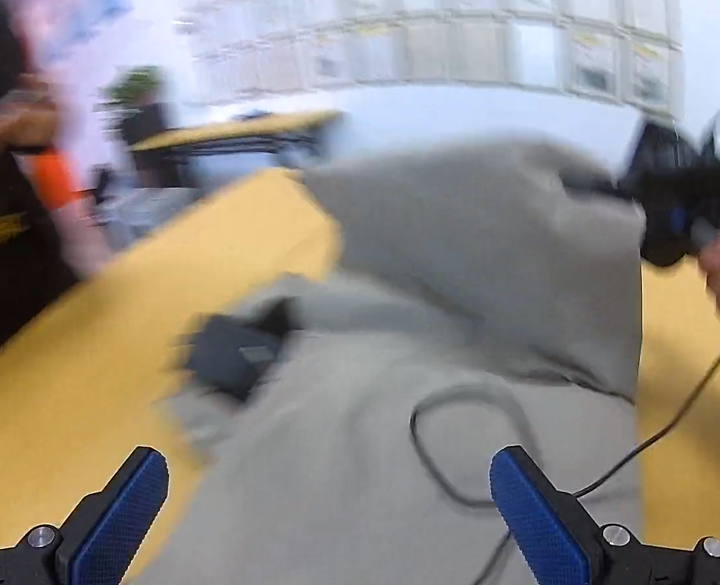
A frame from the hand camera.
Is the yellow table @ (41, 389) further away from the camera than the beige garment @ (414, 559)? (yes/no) Yes
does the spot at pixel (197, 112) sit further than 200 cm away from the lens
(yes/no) Yes
